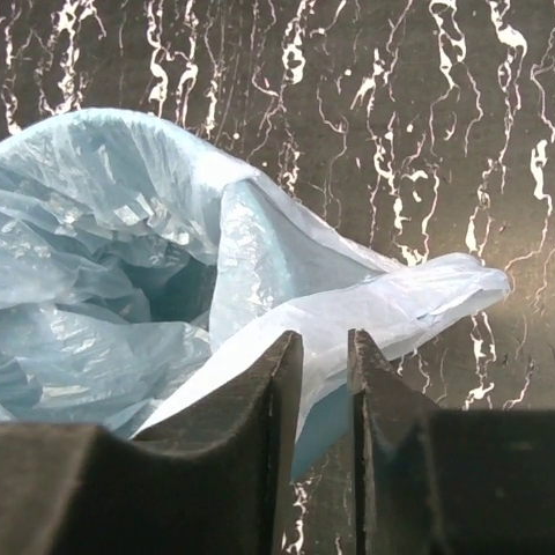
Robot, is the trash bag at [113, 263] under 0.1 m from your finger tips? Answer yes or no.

No

